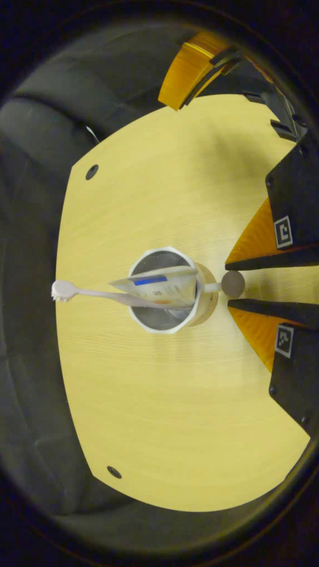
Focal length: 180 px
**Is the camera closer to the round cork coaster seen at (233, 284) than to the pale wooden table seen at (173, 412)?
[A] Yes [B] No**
[A]

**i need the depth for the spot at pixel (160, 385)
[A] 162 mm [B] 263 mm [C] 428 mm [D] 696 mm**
[B]

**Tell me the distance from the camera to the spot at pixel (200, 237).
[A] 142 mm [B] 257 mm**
[B]

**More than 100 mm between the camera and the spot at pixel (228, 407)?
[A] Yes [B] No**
[A]

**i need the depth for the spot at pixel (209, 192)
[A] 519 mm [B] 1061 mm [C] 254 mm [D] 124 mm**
[C]

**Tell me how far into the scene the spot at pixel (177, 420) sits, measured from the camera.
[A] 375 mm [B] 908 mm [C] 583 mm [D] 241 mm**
[D]

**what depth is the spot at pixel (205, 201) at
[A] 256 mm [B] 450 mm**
[A]

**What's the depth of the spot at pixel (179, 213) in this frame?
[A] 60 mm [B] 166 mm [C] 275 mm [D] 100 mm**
[C]

